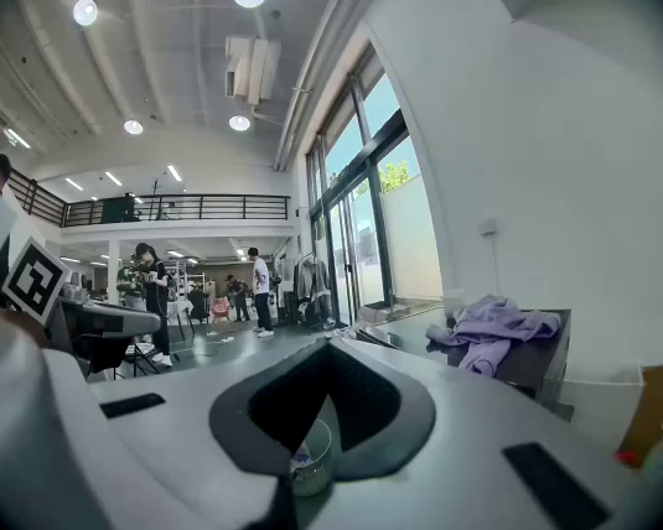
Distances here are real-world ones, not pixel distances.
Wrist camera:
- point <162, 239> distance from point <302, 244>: 4.07 m
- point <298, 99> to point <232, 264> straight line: 4.79 m
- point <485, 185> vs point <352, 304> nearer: point <485, 185>
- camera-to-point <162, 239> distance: 4.19 m
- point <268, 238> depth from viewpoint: 5.57 m
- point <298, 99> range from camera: 3.26 m
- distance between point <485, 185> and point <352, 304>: 2.54 m
